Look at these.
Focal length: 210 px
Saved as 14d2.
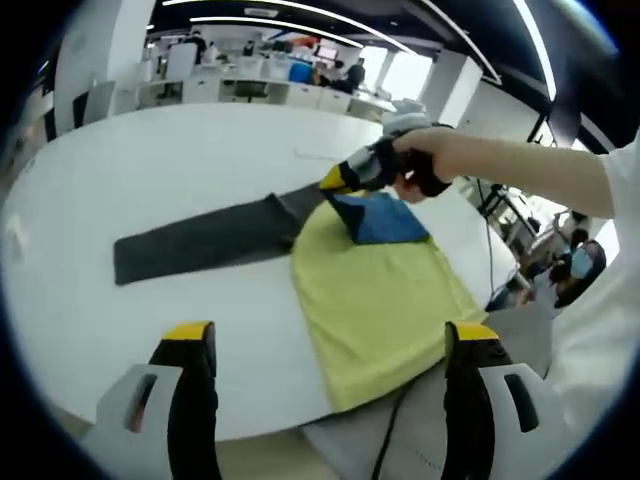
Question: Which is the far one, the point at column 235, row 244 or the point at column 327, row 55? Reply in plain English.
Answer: The point at column 327, row 55 sits farther back.

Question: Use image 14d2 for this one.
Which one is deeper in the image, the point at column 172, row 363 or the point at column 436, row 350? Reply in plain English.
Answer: It would be the point at column 436, row 350.

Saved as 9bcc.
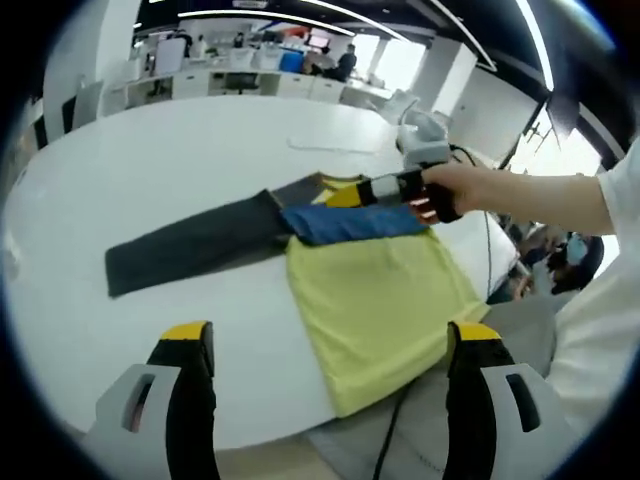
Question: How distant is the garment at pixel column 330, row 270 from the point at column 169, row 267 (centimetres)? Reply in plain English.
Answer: Close to 23.9 cm.

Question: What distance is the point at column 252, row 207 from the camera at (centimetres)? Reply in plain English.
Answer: 35.2 cm.

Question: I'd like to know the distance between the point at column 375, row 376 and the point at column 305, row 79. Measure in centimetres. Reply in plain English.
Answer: ~258.5 cm

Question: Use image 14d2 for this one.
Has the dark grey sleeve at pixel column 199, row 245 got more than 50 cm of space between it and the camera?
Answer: No.

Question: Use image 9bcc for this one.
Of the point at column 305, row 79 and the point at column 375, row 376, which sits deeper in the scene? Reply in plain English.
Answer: The more distant is the point at column 305, row 79.

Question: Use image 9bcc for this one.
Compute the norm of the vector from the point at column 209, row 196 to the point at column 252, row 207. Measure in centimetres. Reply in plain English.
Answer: Close to 9.0 cm.

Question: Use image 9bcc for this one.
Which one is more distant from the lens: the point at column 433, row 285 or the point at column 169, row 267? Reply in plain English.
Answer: The point at column 433, row 285, by depth.

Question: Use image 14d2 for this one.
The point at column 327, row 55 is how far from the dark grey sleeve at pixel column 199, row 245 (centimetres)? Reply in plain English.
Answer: Close to 560.4 cm.

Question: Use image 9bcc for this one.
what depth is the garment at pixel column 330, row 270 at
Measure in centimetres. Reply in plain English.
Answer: That's 31.3 cm.

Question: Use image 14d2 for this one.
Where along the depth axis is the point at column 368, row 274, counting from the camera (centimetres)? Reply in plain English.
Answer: The point at column 368, row 274 sits about 34.5 cm away.

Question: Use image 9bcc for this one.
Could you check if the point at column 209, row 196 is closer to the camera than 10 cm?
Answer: No.

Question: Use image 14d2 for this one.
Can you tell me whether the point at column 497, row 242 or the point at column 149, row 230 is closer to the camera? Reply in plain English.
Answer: It's the point at column 149, row 230.

